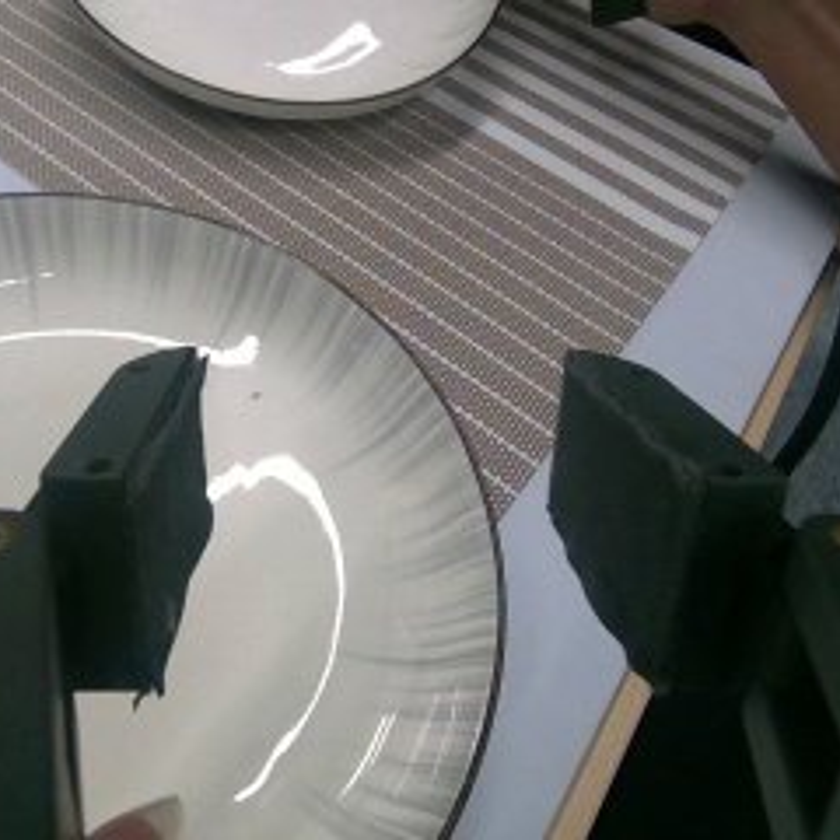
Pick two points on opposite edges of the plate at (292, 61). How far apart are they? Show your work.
Physical size ≈ 12.3 cm
Edge pixels: (124, 59), (460, 59)
Size in the image = 460 - 124 = 336 px
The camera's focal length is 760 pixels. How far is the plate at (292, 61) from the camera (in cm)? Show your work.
Depth = focal length * physical size / size in the image = 760 * 12.3 / 336 = 27.8 cm
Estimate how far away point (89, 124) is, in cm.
27.1
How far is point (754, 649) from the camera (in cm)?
7.8
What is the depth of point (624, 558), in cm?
8.8
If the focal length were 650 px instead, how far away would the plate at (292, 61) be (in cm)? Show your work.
Depth = focal length * physical size / size in the image = 650 * 12.3 / 336 = 23.8 cm
